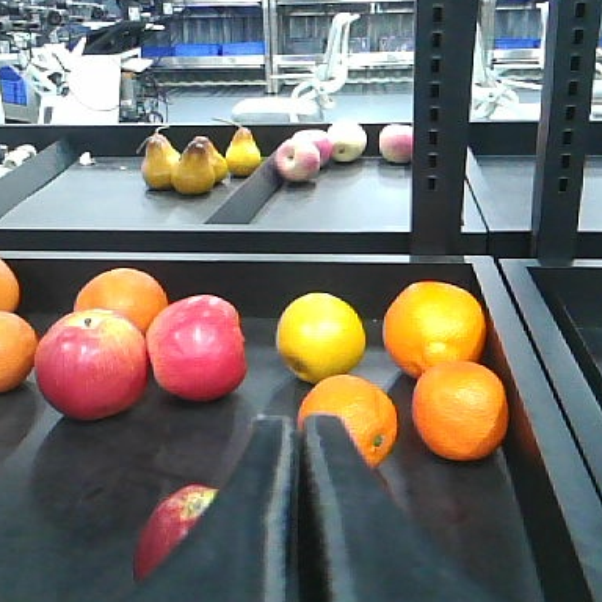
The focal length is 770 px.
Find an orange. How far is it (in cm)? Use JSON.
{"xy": [348, 397], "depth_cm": 57.2}
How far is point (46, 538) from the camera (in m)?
0.54
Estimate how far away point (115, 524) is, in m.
0.55
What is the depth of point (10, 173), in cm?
134.2
